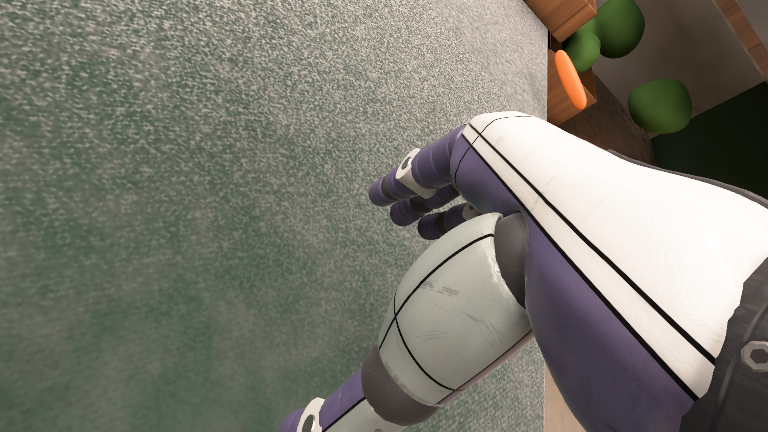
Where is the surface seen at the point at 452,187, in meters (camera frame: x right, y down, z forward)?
(0.031, -0.013, 0.185)

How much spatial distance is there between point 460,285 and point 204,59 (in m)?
0.447

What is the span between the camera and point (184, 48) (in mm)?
423

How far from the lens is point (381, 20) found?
27.25 inches

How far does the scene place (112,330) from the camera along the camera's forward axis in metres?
0.288

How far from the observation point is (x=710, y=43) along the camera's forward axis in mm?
2121

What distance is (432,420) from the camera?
1.385 ft

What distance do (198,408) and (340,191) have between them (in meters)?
0.260

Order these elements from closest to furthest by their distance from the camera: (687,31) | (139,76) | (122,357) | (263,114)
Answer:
(122,357) < (139,76) < (263,114) < (687,31)

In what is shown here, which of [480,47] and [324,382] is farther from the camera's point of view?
[480,47]

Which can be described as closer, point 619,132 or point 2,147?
point 2,147

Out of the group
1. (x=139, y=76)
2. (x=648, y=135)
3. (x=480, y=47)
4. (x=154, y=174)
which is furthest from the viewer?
(x=648, y=135)

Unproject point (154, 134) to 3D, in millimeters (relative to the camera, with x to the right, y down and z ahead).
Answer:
(-208, -74, 365)

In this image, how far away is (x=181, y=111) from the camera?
1.283 ft

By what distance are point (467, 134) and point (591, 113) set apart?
2143mm

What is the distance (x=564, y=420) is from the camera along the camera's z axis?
5.935 feet

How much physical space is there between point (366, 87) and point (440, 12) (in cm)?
38.9

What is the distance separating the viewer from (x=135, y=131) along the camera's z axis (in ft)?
1.168

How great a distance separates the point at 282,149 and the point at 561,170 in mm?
401

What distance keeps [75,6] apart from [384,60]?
401 millimetres

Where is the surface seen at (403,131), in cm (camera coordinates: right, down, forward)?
(2.9, -12.6, 59.9)

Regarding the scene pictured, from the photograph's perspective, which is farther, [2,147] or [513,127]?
[2,147]

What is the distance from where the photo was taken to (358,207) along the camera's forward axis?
0.482 m
